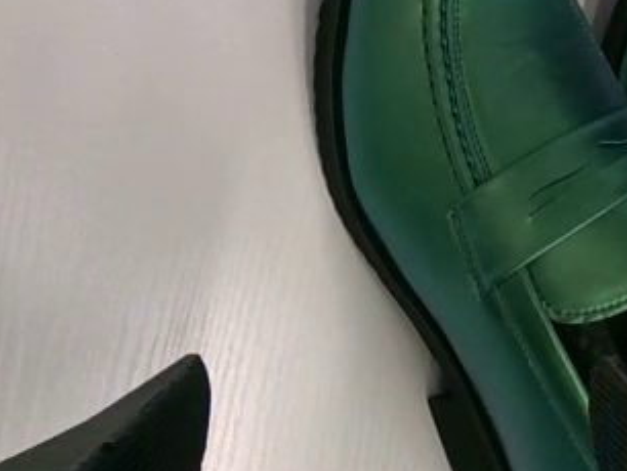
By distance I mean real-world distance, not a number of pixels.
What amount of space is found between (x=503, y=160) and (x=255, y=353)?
0.104m

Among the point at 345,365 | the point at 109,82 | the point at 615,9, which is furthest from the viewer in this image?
the point at 615,9

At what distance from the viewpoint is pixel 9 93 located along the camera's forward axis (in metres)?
0.237

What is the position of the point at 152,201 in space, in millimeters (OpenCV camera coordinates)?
(-48, -10, 256)

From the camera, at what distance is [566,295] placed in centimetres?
24.6

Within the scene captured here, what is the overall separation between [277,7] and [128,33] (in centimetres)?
5.3

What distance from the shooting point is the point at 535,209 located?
0.251m

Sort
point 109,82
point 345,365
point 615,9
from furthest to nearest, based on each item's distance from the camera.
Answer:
point 615,9 > point 345,365 > point 109,82

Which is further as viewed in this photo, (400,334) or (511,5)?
(400,334)

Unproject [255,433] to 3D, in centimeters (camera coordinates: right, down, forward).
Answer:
(-1.9, 6.7, 27.2)

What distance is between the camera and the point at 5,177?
0.774 ft

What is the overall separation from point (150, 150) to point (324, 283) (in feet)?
0.245

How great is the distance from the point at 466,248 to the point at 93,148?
118 mm

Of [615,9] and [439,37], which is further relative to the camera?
[615,9]

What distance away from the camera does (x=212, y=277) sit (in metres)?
0.265

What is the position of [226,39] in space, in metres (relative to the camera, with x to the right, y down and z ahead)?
(-0.027, -0.063, 0.269)

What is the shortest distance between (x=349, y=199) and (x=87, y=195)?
0.085 metres

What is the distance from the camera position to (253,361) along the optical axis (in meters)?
0.272

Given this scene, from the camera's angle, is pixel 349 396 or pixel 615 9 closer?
pixel 349 396

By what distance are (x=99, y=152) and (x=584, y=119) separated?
0.153 meters

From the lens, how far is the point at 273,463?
275mm

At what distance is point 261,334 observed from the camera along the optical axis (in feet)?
0.896

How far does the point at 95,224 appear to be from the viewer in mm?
248
